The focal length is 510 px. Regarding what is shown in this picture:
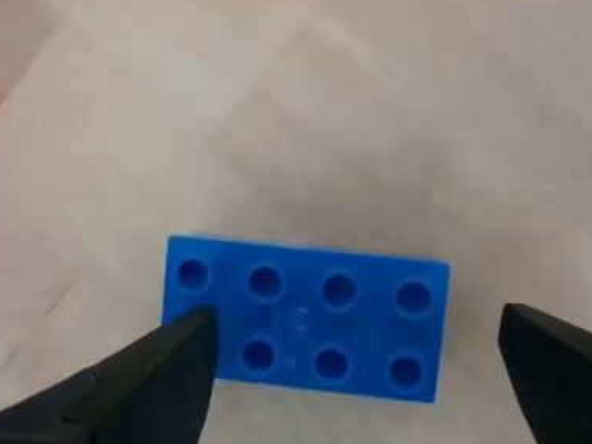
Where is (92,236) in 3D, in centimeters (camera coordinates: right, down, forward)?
(-5.5, 0.4, 13.9)

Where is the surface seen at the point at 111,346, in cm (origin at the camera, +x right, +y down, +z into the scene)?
(-5.1, 3.4, 13.9)

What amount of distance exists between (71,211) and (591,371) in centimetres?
12.8

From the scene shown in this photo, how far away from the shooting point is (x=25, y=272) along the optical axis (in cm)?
14.2

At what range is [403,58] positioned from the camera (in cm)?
13.0

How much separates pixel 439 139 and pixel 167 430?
9.3 centimetres

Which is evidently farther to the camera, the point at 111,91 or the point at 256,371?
the point at 111,91

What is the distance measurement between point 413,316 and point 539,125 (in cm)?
5.9

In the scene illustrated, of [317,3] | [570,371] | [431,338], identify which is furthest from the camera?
[317,3]

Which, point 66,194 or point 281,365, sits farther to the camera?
point 66,194

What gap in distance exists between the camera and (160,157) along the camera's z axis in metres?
0.137

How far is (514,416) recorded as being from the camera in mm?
126

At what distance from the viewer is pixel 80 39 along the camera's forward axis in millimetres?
139

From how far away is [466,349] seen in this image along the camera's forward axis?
0.419ft

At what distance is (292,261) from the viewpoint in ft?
0.376

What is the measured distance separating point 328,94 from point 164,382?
0.277 ft

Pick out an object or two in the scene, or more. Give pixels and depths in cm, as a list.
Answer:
- blue block (308, 316): 11.4 cm

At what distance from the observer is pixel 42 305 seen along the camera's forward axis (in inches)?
5.56
